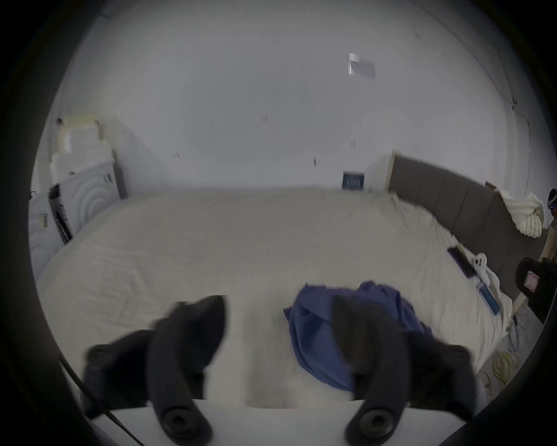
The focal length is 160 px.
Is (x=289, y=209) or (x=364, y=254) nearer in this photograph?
(x=364, y=254)

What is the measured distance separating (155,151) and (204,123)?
0.446 meters

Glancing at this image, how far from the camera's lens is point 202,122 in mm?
878

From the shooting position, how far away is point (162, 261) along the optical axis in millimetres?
382

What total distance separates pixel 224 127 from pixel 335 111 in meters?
0.730

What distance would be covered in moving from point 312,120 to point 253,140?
401 millimetres

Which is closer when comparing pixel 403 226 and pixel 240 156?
pixel 403 226

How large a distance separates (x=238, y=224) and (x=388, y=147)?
3.933ft

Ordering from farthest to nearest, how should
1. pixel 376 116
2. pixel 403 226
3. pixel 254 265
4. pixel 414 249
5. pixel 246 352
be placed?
1. pixel 376 116
2. pixel 403 226
3. pixel 414 249
4. pixel 254 265
5. pixel 246 352

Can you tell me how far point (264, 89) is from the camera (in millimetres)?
806

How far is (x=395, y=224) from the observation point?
23.46 inches

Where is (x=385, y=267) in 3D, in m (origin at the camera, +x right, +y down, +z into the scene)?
(0.297, 0.124, 0.389)

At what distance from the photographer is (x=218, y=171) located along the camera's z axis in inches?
40.99

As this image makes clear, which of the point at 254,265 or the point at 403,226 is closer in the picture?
the point at 254,265

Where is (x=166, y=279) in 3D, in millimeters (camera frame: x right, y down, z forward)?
(-277, 138, 331)

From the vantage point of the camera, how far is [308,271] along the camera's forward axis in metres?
0.391

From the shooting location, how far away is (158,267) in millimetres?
362

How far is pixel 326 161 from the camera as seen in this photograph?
1.037 meters

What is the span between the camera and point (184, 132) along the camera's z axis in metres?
0.896

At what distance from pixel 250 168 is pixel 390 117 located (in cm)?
112.2

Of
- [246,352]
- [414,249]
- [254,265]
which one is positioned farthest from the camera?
[414,249]

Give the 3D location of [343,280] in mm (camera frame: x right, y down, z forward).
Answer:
(154, 136, 362)

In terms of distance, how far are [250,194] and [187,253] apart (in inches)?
21.18
